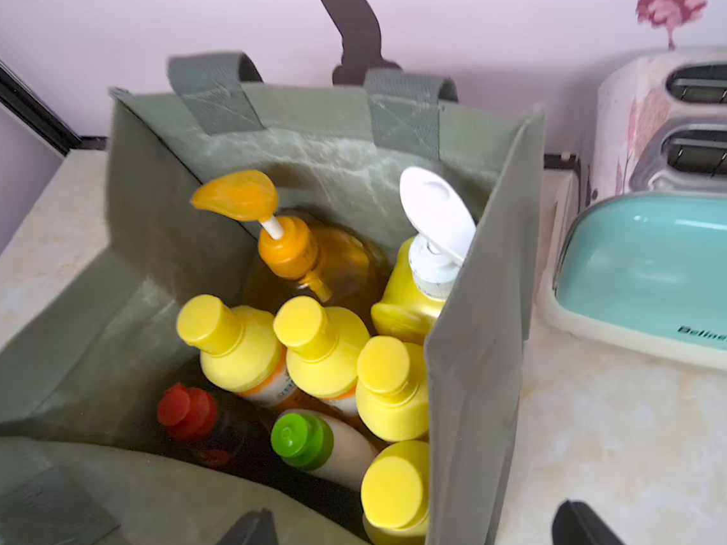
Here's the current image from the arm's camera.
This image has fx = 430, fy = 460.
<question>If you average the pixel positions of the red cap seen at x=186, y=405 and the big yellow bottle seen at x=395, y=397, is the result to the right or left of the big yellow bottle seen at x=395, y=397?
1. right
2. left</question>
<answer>2</answer>
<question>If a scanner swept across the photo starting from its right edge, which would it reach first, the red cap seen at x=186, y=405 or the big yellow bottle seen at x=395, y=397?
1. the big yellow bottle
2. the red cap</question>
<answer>1</answer>
